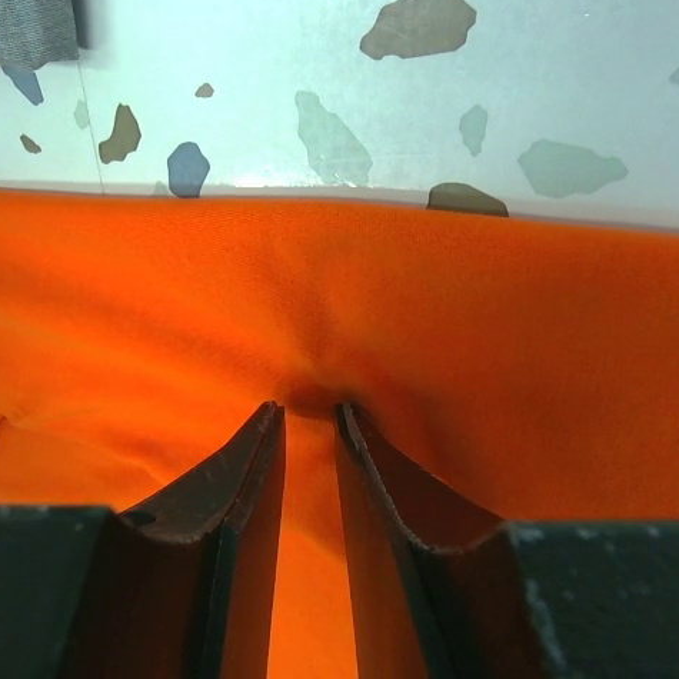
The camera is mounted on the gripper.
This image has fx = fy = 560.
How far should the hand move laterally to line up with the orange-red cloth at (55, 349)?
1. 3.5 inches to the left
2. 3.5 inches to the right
1. 3.5 inches to the left
